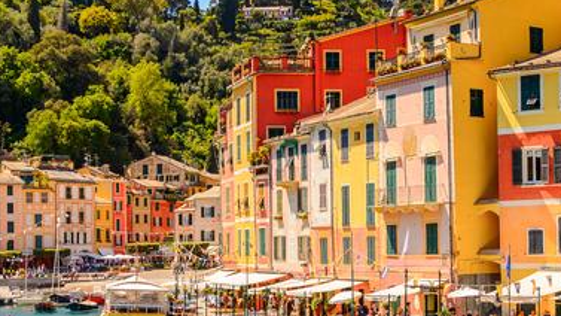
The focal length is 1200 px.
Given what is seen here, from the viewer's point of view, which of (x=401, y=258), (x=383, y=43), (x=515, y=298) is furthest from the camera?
(x=383, y=43)

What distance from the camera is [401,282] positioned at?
6216 cm

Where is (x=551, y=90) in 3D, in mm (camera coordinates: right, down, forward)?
(12506, -3128, 55049)

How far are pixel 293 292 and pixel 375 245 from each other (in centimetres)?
518

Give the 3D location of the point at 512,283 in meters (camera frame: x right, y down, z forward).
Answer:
(10.67, 5.78, 54.76)

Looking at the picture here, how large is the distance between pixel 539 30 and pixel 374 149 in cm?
1076

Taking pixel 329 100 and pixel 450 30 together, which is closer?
pixel 450 30

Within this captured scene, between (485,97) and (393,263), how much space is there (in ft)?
33.4

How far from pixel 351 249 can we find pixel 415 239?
23.0ft

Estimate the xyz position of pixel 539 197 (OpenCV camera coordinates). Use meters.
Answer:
(11.98, 1.82, 55.14)

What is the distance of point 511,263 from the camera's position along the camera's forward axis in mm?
55954

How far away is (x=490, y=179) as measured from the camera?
59379mm

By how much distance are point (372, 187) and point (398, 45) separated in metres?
16.5

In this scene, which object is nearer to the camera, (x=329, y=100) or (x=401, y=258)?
(x=401, y=258)

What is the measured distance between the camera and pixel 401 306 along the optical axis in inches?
2457

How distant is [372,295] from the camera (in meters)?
58.3

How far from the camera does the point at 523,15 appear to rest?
61002 millimetres

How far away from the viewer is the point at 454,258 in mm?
58239

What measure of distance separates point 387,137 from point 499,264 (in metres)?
9.22

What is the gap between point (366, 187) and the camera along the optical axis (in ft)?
216

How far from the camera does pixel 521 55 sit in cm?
6058

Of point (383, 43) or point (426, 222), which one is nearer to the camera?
point (426, 222)

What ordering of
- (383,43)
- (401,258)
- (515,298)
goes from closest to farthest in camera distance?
(515,298), (401,258), (383,43)
